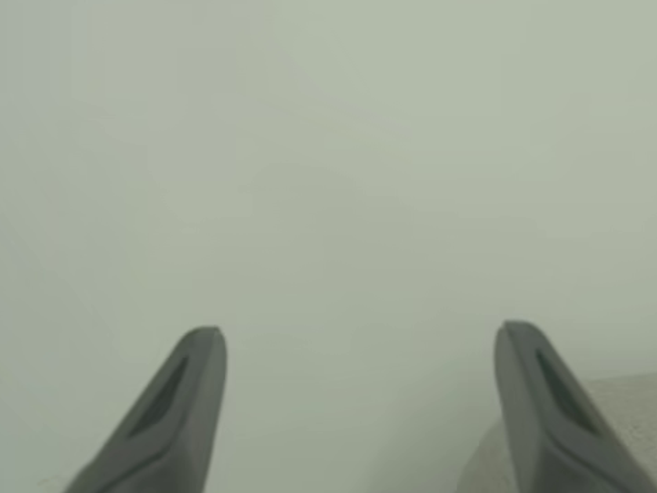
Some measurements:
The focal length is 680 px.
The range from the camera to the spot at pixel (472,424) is 70 cm.
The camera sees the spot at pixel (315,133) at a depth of 61 cm.
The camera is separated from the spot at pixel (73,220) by 63 cm.
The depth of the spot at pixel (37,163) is 62 cm.
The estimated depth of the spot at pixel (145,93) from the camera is 60 cm.
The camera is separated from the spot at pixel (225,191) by 62 cm.
